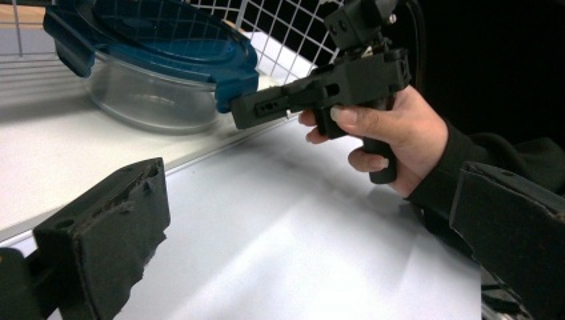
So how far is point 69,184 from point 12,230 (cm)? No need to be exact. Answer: About 4 centimeters, straight-line.
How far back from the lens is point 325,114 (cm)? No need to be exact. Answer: Maybe 23 centimeters.
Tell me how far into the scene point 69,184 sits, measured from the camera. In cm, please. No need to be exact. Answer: About 18 centimeters.
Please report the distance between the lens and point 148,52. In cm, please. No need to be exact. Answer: Depth: 20 centimeters.
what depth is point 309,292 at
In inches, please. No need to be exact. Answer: 8 inches.
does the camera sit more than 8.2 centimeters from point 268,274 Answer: yep
